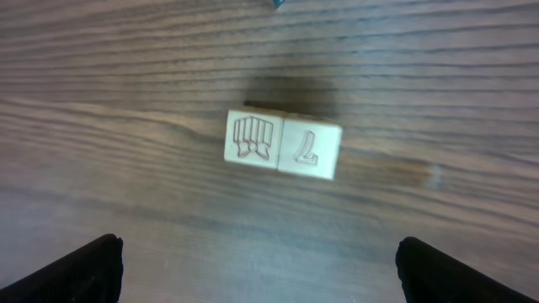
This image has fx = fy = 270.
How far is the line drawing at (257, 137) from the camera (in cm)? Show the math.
Physical size ~ 2.1 cm
Opposite edges: (233, 135), (271, 139)
Size in pixels = sqrt((271 - 233)**2 + (139 - 135)**2) = 38 px
Distance from the camera = focal length * physical size / size in pixels = 270 * 2.1 / 38 = 14.9 cm
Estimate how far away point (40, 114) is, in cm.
20.3
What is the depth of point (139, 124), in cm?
19.1
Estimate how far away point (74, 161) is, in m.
0.207
